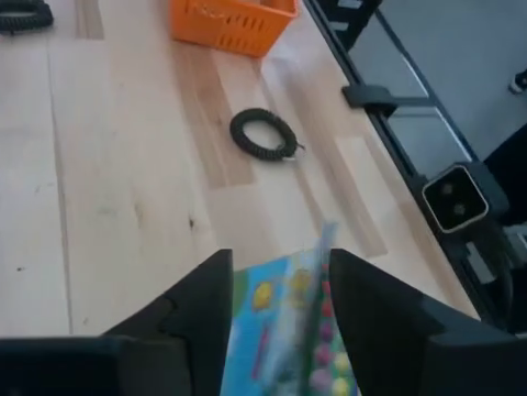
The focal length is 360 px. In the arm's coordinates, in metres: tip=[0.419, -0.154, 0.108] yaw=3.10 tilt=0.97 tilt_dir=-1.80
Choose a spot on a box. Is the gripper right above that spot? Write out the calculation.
Box: pixel (290, 323)
Going straight down, the gripper lands at: (263, 291)
Offset right in the image ≈ 0.005 m
Offset up in the image ≈ -0.015 m
Image right, in the arm's axes = (cos(yaw), sin(yaw)) = (cos(3.10), sin(3.10)) = (-0.999, 0.042)
Image up, in the arm's axes = (-sin(yaw), cos(yaw)) = (-0.042, -0.999)
Move = offset right × image right + offset up × image up = 0.005 × (-0.999, 0.042) + (-0.015) × (-0.042, -0.999) = (-0.004, 0.015) m
Target = tip + move = (0.419, -0.154) + (-0.004, 0.015) = (0.415, -0.139) m
Length of the move = √((-0.004)² + 0.015²) = 0.016 m
Lined up (within 0.02 m)? 0.016 < 0.02, so yes
